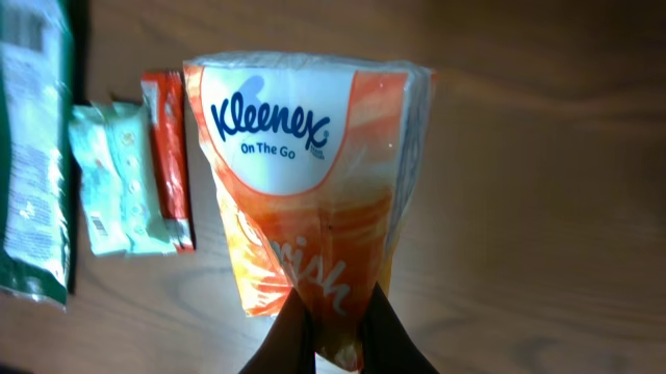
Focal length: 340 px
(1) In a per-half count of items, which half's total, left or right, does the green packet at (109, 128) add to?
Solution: left
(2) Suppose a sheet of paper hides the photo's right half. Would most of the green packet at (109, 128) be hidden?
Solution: no
